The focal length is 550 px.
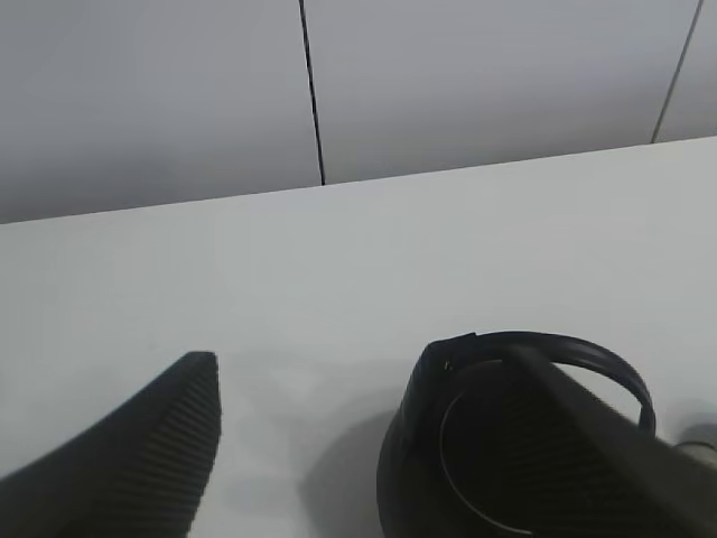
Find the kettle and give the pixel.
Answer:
(421, 483)

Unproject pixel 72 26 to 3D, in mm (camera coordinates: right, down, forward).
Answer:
(-240, -184, 472)

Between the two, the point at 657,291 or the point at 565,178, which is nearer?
the point at 657,291

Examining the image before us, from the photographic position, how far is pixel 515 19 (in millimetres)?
537

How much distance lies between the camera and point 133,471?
80 mm

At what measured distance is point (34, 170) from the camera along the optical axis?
22.18 inches

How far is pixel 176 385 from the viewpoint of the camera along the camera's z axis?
98 mm

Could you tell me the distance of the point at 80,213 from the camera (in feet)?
2.002

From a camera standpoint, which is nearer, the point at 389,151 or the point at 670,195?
the point at 670,195

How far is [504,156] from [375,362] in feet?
1.139

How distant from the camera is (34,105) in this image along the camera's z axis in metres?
0.515

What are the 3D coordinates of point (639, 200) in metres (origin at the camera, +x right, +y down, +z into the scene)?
(0.254, -0.040, 0.501)

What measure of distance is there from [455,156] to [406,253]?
0.202 meters

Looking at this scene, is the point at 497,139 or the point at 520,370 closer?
the point at 520,370

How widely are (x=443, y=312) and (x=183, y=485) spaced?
348mm

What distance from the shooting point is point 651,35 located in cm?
56.7

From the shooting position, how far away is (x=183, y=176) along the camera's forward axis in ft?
1.961

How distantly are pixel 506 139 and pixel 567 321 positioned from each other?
284mm
